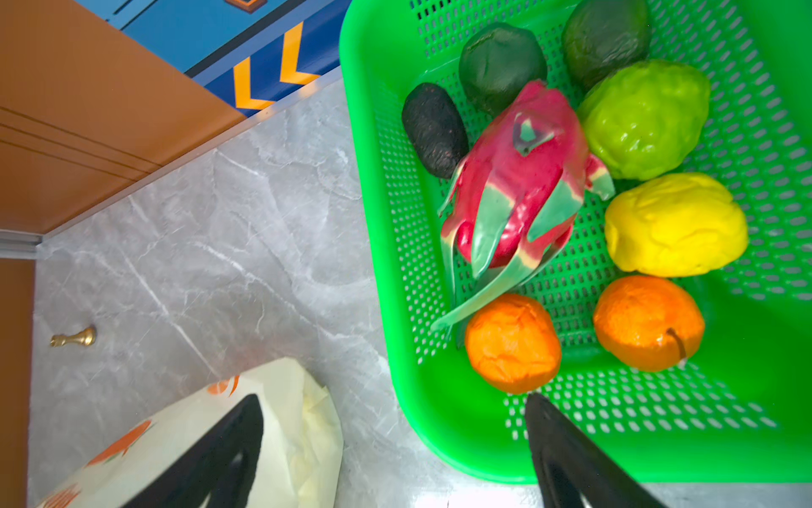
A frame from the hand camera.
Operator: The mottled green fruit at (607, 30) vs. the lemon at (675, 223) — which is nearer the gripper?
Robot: The lemon.
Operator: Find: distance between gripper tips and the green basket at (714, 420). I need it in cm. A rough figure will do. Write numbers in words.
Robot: Nineteen centimetres.
